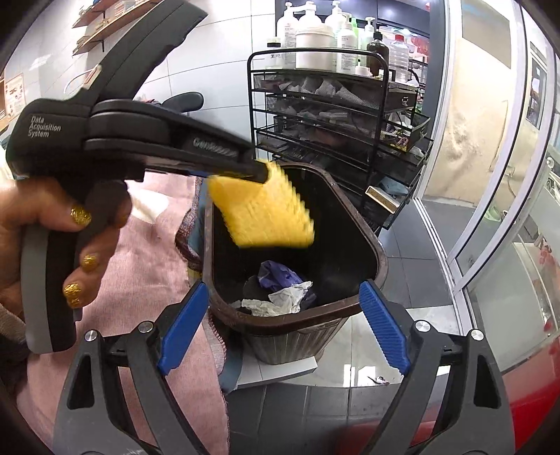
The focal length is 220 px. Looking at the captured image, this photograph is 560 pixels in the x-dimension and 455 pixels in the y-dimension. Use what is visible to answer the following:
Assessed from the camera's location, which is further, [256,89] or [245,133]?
[245,133]

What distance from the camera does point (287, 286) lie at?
1.600ft

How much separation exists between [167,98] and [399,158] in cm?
148.7

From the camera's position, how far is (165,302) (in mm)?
164

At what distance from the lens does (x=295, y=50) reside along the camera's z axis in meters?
0.43

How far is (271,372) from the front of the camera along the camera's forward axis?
38.5cm

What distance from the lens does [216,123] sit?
126.1 centimetres

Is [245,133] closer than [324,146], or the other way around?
[324,146]

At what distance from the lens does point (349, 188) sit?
57.4 centimetres

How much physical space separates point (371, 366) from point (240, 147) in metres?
0.86

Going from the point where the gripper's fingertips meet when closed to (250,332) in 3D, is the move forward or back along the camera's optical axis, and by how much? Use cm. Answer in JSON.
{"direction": "forward", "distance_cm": 4.8}

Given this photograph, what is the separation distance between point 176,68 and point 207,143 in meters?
1.50

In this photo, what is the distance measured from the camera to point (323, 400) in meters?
0.56

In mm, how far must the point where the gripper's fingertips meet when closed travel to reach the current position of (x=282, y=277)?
381

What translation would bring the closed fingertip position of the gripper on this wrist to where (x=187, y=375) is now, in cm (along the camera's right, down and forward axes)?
(-7.9, 8.5, 0.1)

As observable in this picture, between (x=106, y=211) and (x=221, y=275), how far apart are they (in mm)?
202

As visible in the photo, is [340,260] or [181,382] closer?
[181,382]

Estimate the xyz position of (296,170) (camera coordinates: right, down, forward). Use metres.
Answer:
(0.025, -0.105, 0.404)

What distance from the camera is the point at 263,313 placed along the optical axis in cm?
39.5

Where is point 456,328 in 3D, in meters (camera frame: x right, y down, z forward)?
(0.809, 0.480, 0.680)

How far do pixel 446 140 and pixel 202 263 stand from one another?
1.56 meters

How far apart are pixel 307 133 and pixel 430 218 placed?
44.44 inches

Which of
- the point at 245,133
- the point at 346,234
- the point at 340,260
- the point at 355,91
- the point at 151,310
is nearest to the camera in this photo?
the point at 151,310

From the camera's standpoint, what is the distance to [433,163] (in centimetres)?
118.4

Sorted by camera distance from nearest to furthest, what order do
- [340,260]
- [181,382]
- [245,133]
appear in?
[181,382] < [340,260] < [245,133]

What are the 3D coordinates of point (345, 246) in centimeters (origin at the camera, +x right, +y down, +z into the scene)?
(9.5, 3.2, 32.2)

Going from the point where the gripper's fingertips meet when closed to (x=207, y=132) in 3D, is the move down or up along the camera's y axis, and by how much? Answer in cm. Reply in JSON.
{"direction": "up", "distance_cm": 7.7}
